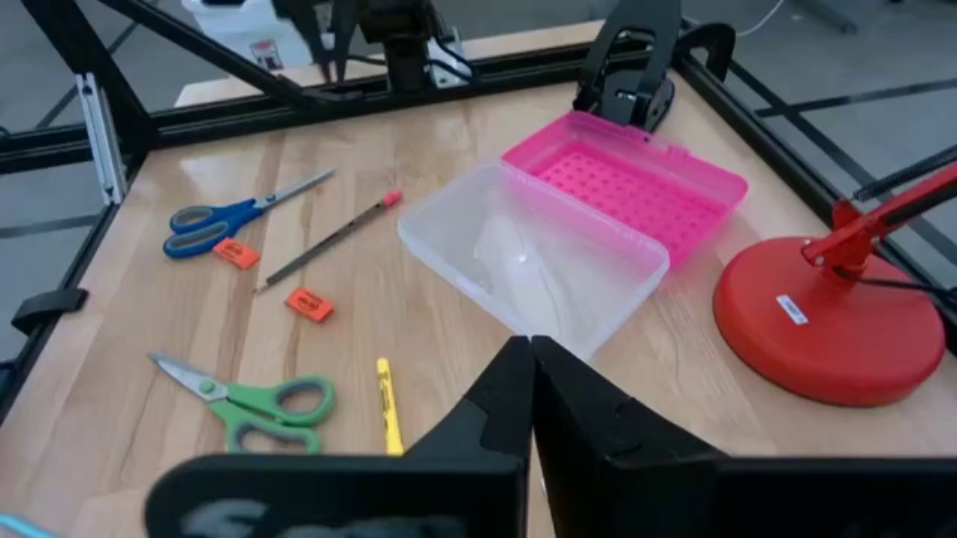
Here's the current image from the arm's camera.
### Which sideways direction, left or right, would not bring the gripper nearer to the yellow marker at <394, 438> as the camera sees it?
Right.

### For a person standing opposite the camera and facing it, which side of the yellow marker at <394, 438> is the green-handled scissors at <247, 405> on from their point of view, right or left?
Right.

